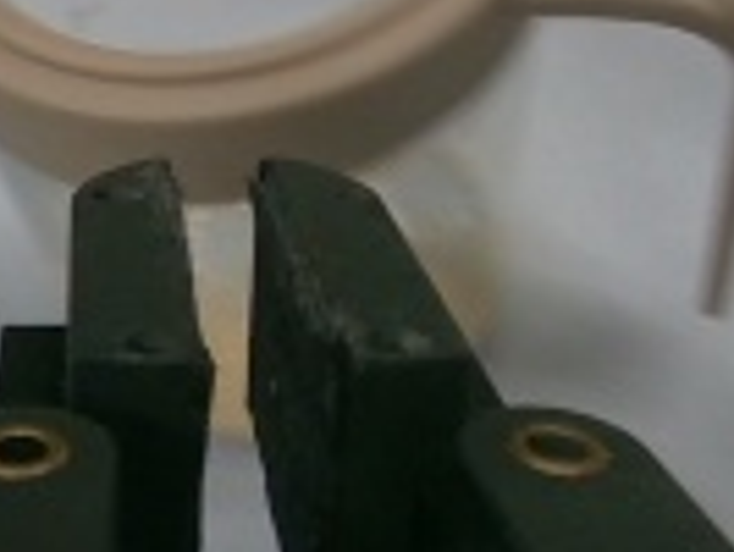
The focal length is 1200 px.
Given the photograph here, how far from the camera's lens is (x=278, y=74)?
0.401 feet

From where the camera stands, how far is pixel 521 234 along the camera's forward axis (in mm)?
219

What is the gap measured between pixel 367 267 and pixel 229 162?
46 millimetres

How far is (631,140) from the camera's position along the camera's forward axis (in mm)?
227

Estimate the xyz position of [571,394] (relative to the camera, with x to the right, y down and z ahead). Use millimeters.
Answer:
(31, 19, 204)

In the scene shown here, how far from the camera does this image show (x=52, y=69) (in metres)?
0.12

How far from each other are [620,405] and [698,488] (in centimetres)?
1.6

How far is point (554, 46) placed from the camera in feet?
0.78

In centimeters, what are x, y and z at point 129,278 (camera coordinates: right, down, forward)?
(-1.6, 0.0, 8.1)

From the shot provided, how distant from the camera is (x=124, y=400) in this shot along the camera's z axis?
0.240 feet

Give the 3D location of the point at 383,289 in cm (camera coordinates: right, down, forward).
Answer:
(0.1, 0.1, 8.0)

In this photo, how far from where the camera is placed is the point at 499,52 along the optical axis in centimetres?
13.2

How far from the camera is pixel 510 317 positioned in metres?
0.21

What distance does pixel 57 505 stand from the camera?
0.06m
